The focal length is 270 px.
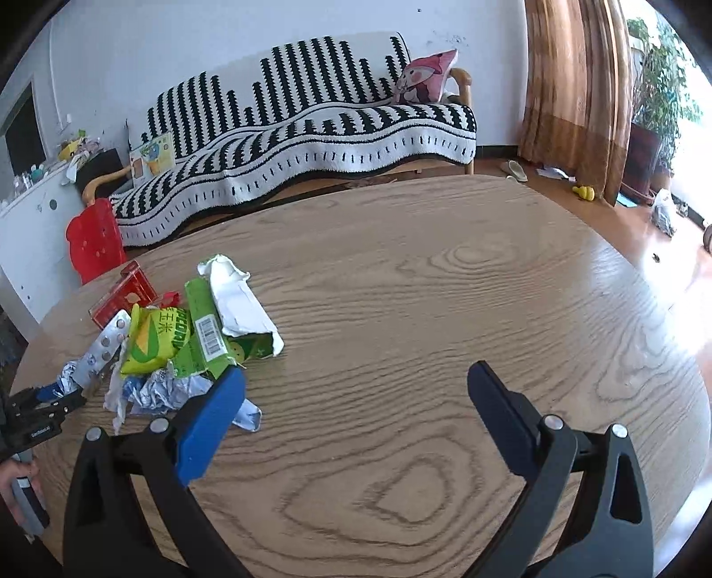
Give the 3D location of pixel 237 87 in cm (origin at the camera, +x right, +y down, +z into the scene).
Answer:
(-59.5, -101.2, 97.7)

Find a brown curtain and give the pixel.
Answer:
(574, 76)

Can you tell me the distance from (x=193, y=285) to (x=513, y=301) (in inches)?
10.77

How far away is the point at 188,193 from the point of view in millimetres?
763

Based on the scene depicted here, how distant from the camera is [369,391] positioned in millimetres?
167

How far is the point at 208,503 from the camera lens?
11.5cm

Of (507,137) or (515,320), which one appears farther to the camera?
(507,137)

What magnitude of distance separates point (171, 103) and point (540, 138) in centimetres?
231.0

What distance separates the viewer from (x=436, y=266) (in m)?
0.243

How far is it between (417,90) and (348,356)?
42.78 inches

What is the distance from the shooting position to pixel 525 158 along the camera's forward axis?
5.116ft

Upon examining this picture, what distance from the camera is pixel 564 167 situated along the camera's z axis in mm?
1366

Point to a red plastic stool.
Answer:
(94, 240)

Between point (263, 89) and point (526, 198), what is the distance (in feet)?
4.272

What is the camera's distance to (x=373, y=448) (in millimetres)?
139

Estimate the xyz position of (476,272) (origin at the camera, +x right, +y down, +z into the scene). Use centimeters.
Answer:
(10.7, -1.8, 22.9)

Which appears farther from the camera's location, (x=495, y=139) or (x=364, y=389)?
(x=495, y=139)

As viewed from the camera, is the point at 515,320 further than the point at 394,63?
No

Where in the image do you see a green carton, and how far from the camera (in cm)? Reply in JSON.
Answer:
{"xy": [209, 329], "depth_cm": 17.9}

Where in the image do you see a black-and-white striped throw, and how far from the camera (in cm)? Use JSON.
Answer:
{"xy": [312, 129], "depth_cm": 77.1}

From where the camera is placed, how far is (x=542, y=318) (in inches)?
7.12
